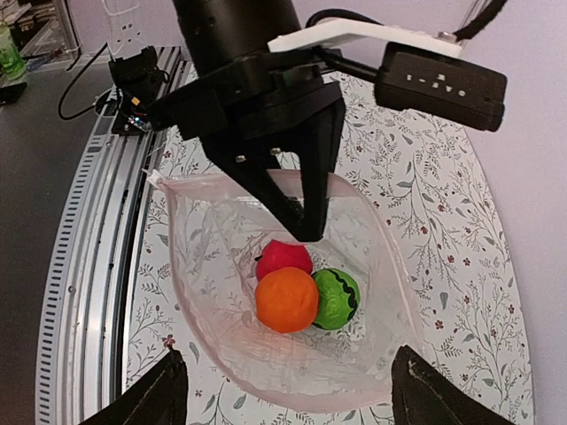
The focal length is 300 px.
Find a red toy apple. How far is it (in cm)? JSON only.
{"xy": [278, 256], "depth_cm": 37.5}
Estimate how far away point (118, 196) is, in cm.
45.0
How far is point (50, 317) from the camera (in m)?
0.336
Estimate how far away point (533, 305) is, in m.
0.441
